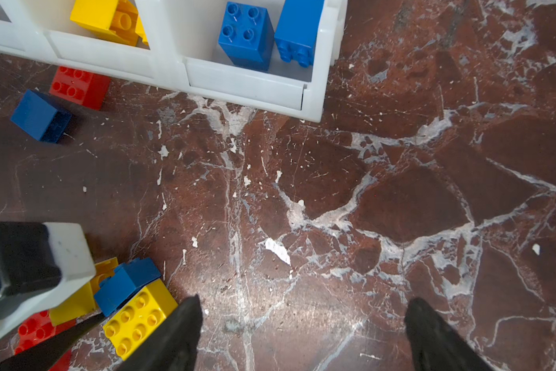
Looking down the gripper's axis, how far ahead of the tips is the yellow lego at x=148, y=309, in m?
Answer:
0.078 m
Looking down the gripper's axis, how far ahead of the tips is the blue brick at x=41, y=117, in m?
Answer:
0.173 m
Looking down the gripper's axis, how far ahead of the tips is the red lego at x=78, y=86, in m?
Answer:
0.180 m
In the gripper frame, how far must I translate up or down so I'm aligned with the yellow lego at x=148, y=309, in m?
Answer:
0.109 m down
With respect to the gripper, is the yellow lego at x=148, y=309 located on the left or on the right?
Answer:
left
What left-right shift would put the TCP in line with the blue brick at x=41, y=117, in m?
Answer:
0.234 m to the left
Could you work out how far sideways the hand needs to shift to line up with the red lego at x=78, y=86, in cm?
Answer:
19.7 cm to the left
